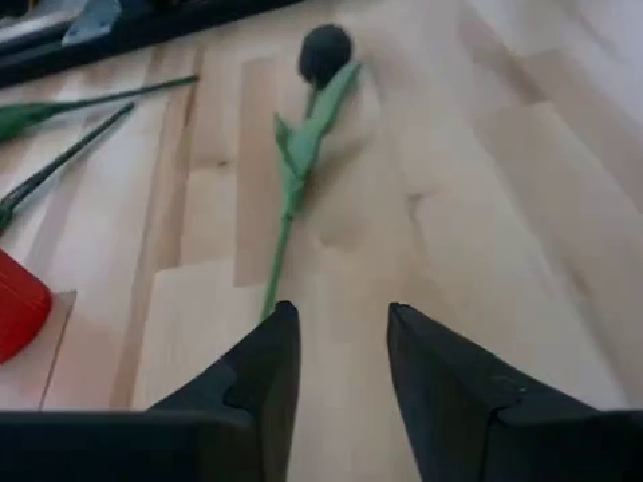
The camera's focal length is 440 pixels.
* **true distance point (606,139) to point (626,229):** 0.06 m
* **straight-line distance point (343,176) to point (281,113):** 0.08 m
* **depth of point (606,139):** 0.21 m
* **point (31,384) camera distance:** 0.19 m
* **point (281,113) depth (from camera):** 0.28 m
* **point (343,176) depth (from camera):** 0.23 m
